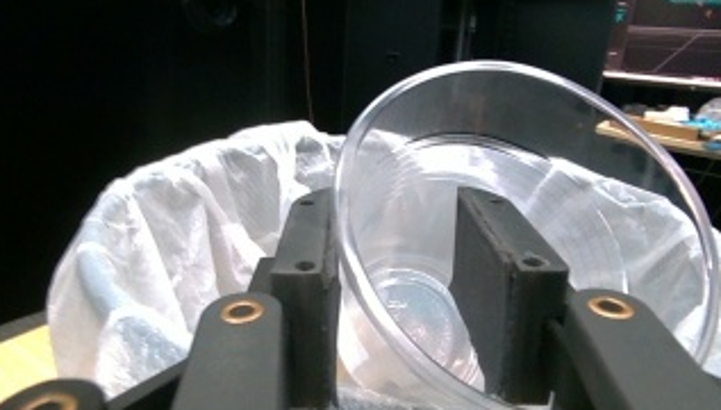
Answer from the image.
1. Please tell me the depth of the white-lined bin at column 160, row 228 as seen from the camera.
211 mm
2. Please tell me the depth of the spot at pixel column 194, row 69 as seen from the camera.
1312 mm
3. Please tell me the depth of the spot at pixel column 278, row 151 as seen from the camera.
278 mm
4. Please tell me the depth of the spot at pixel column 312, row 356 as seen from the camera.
76 mm
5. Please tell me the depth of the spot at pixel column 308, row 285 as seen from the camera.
74 mm
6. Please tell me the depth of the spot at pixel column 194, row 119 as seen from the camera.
1356 mm
